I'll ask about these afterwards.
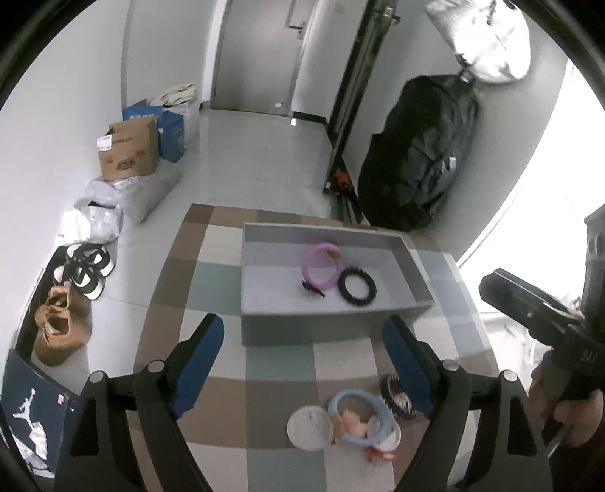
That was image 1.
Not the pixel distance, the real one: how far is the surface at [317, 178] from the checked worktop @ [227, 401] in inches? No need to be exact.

51

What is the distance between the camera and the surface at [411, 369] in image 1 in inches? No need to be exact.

3

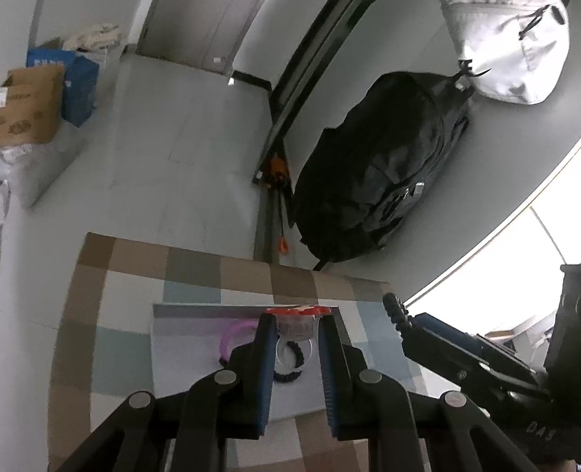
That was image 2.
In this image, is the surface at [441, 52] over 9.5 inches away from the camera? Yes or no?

Yes

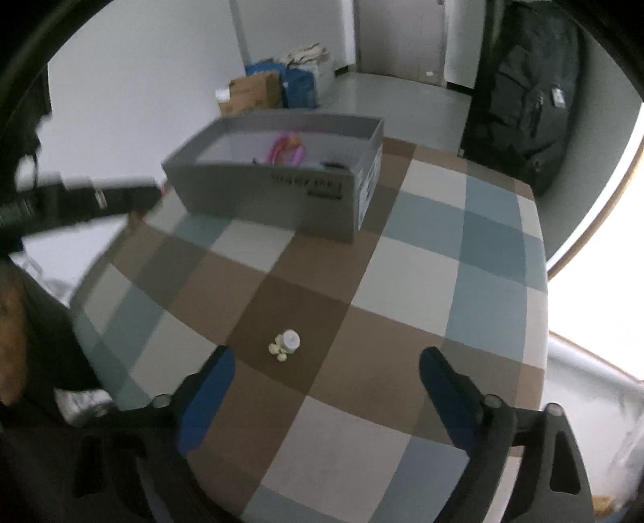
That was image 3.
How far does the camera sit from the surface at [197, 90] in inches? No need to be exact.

30

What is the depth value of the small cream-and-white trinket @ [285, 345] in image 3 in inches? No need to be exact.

5

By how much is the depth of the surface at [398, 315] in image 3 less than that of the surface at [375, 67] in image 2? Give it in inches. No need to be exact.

26

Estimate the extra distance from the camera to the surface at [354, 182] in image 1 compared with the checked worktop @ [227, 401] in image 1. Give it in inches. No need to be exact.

40

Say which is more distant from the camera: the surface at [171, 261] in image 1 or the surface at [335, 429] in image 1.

surface at [171, 261] in image 1

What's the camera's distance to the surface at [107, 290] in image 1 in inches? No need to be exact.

23

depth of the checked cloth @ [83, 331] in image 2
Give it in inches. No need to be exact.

7

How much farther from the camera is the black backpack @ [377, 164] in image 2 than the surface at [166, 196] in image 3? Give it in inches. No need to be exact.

9

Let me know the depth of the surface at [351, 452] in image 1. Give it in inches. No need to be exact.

6

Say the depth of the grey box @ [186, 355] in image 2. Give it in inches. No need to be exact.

9

